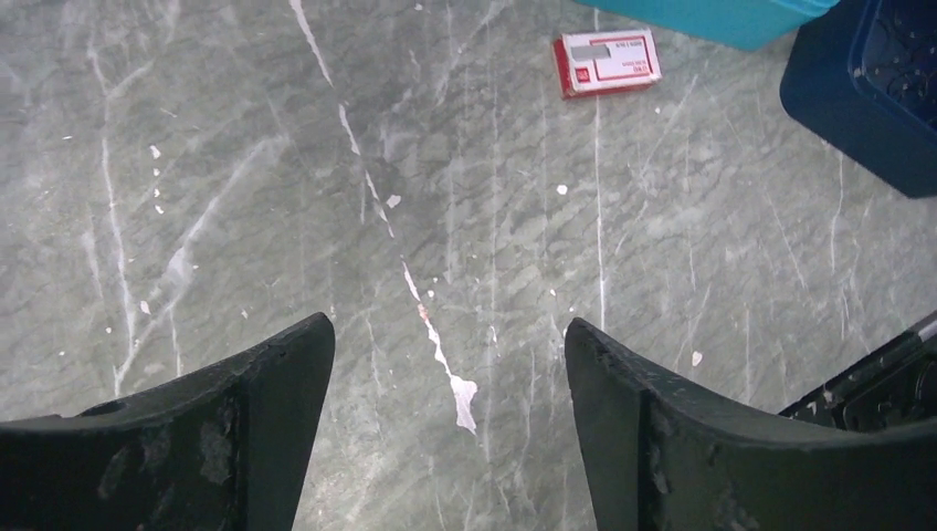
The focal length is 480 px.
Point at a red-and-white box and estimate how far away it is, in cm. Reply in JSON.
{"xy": [607, 61], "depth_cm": 31.2}
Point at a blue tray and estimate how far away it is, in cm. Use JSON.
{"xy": [860, 76], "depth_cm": 31.9}
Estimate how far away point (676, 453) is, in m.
0.070
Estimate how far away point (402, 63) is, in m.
0.290
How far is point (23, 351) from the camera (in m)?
0.234
